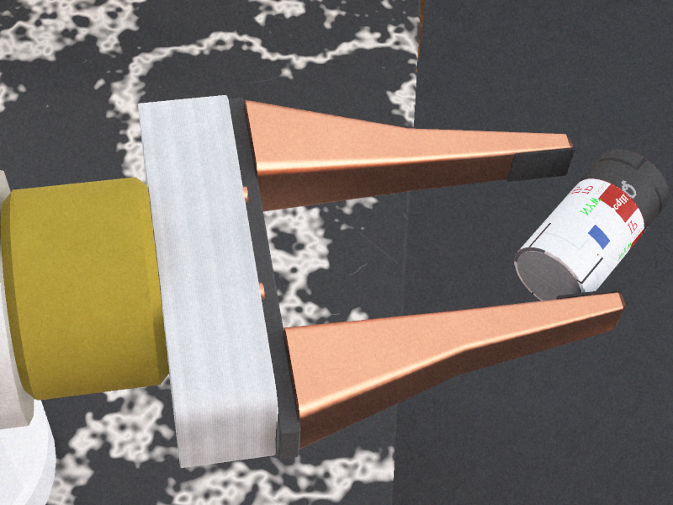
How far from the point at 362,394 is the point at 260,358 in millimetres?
31

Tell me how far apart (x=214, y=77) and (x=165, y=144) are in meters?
0.498

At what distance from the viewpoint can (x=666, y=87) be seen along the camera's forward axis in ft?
6.984

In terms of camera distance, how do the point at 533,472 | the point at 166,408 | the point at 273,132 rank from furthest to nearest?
the point at 533,472 → the point at 166,408 → the point at 273,132

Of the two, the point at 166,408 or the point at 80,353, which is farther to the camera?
the point at 166,408

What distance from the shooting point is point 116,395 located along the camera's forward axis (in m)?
0.745

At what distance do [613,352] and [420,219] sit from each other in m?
0.349

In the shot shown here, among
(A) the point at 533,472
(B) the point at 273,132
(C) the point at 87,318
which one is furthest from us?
(A) the point at 533,472

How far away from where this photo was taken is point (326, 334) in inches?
14.67

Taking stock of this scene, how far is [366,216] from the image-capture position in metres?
0.821

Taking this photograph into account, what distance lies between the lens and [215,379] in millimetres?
354

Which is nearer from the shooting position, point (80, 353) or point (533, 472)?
point (80, 353)

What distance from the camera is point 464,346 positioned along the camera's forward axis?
37.7 centimetres

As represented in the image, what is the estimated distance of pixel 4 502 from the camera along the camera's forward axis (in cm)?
67.0

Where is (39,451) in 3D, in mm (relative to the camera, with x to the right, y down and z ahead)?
(-156, 105, 687)

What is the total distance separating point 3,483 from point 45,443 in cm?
3.0

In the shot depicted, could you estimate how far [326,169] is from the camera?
408 mm

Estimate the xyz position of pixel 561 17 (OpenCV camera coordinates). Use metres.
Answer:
(0.381, -0.398, 2.212)

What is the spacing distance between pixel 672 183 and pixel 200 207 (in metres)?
1.728

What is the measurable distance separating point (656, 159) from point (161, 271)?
1765 mm

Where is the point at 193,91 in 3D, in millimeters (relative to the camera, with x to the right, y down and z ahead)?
(-96, -108, 877)

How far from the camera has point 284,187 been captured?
0.411m
